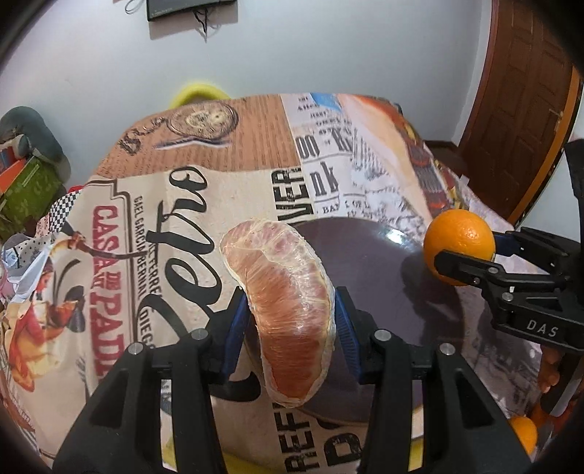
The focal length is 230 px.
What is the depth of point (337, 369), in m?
0.130
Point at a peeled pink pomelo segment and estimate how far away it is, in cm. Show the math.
Position in the image: (280, 274)
Edges: (255, 319), (334, 292)
Size in the image = √((334 − 255)² + (319 − 292)²) = 83 px
Physical size ≈ 4.2 cm
Depth = focal length × physical size / size in the image = 230 × 4.2 / 83 = 11.6 cm
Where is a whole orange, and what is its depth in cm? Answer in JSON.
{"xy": [459, 231], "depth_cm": 12.4}
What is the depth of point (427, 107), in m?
1.268
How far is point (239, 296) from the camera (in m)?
0.108
